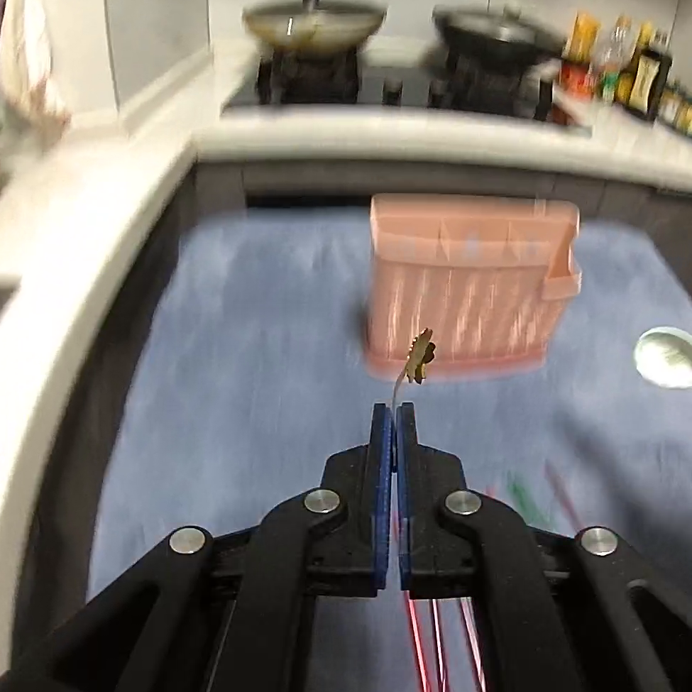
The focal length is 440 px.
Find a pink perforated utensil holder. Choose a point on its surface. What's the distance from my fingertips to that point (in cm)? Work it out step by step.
Where the fingertips would meet: pixel (392, 415), depth ≈ 13.1 cm
Pink perforated utensil holder: pixel (481, 272), depth ≈ 32.5 cm
Ahead = object depth - fingertip depth = 32.5 - 13.1 = 19.4 cm
Right of the fingertips ≈ 6.6 cm
Down from the fingertips ≈ -5.7 cm
Distance = √(ahead² + right² + down²) = √(19.4² + 6.6² + (-5.7)²) = 21.3 cm
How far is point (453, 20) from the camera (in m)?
0.811
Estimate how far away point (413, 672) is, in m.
0.221
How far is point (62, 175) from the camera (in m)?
0.543
